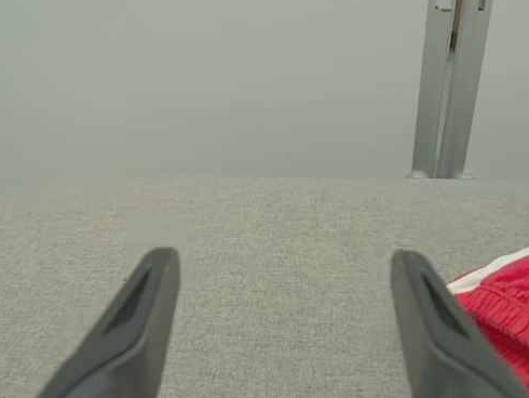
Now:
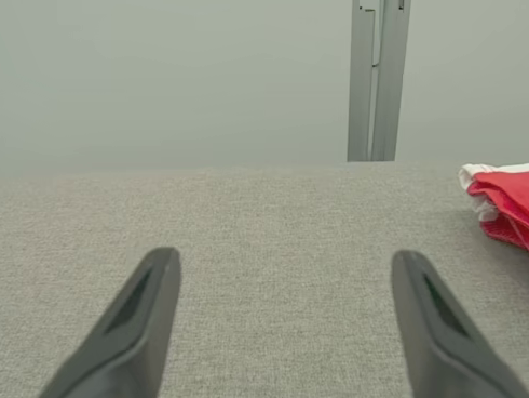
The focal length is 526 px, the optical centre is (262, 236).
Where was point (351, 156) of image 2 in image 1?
[416, 165]
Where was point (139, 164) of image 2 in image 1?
[195, 164]
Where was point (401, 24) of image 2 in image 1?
[480, 26]
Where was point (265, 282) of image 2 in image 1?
[321, 324]
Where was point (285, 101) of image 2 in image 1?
[349, 104]
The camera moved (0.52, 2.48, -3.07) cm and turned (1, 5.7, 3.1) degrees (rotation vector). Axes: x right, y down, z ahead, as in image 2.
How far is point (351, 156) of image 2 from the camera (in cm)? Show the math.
In image 1: (416, 165)
Lens distortion: small
Without the rotation = (416, 165) rotated by (-1, -5.7, -3.1) degrees = (357, 169)
Disparity in y = 169 − 156 = 13 px
Pixels from centre = 169 − 236 = -67 px
Depth = (focal length × move down − pixels from centre × move ahead) ÷ disparity = (526 × 2.48 − (-67) × (-3.07)) ÷ 13 = (1304.48 − 205.69) ÷ 13 = 1098.79 ÷ 13 = 84.5 cm
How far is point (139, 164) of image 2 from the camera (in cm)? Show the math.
In image 1: (195, 164)
Lens distortion: small
Without the rotation = (195, 164) rotated by (-1, -5.7, -3.1) degrees = (138, 177)
Disparity in y = 177 − 164 = 13 px
Pixels from centre = 177 − 236 = -59 px
Depth = (focal length × move down − pixels from centre × move ahead) ÷ disparity = (526 × 2.48 − (-59) × (-3.07)) ÷ 13 = (1304.48 − 181.13) ÷ 13 = 1123.35 ÷ 13 = 86.4 cm
